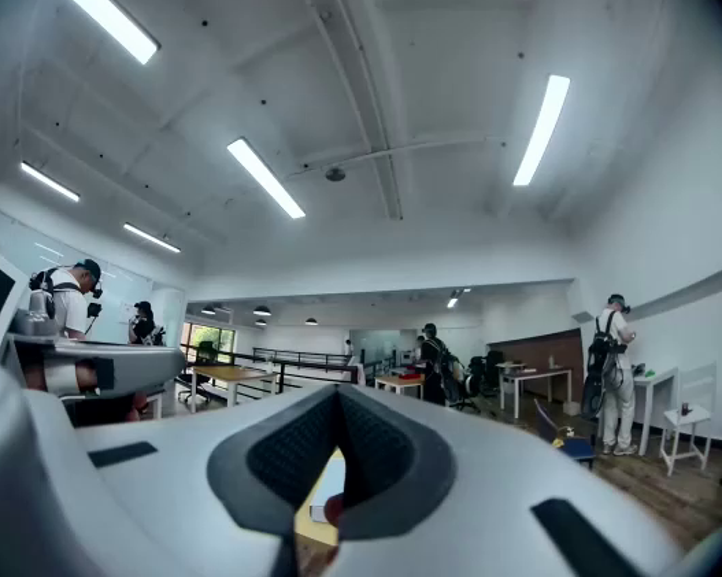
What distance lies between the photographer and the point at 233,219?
3.86 meters

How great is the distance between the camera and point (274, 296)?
3763mm

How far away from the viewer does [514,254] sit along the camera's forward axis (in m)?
2.78

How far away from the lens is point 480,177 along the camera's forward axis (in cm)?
254.9

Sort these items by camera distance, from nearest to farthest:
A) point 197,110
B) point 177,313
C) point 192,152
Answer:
point 197,110
point 192,152
point 177,313

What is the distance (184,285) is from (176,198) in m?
2.45

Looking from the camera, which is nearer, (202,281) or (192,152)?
(192,152)

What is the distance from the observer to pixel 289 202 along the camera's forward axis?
2.18m

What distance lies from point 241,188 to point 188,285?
3.42 metres

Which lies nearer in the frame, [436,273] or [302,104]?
[302,104]

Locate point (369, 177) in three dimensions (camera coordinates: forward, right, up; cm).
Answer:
(283.7, 14.5, 164.6)

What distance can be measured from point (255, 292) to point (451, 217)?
395.5 centimetres

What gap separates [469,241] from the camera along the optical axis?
304.2cm

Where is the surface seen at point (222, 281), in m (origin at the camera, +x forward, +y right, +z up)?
(4.305, -3.311, 0.152)

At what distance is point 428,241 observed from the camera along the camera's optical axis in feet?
10.61

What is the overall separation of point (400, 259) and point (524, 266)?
1902 mm

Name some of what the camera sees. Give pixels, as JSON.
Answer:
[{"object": "folder", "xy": [326, 479]}]

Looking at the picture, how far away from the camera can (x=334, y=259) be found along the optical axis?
360.8cm
